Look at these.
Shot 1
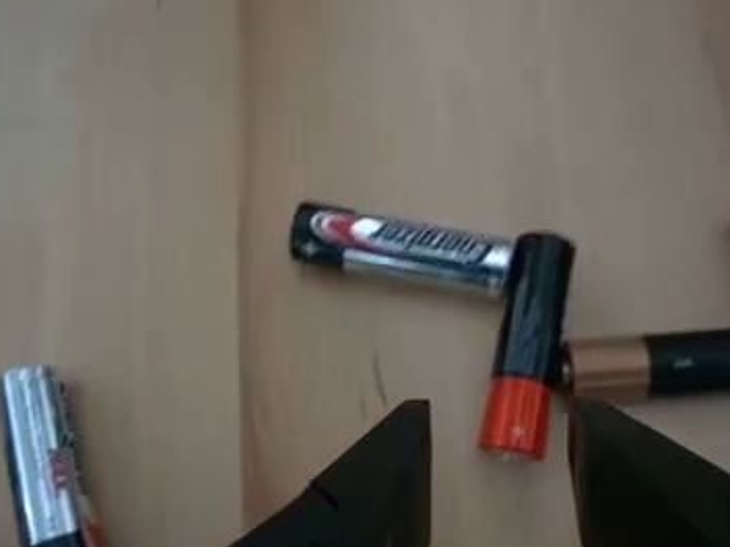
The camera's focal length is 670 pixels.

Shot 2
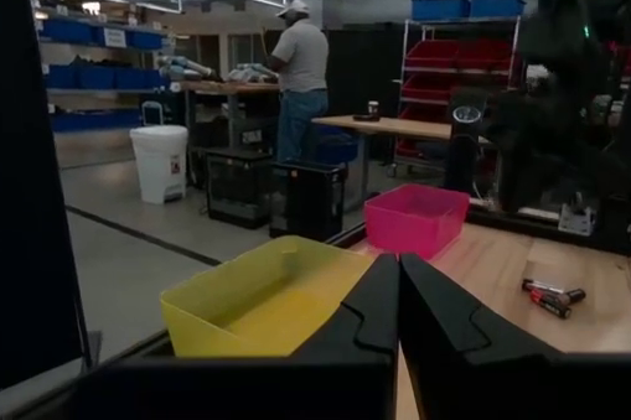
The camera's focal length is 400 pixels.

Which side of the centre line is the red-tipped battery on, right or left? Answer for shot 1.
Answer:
right
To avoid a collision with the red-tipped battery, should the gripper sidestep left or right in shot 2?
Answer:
left
